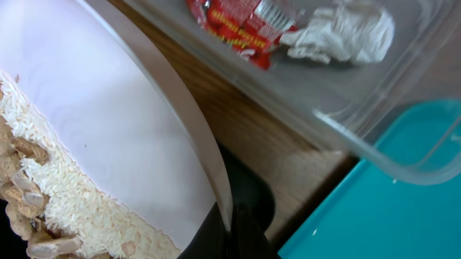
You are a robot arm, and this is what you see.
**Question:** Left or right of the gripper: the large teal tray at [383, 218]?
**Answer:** right

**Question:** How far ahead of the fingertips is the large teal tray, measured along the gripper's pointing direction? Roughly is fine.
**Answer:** 7 cm

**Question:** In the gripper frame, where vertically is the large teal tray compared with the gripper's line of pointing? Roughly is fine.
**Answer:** down: 8 cm

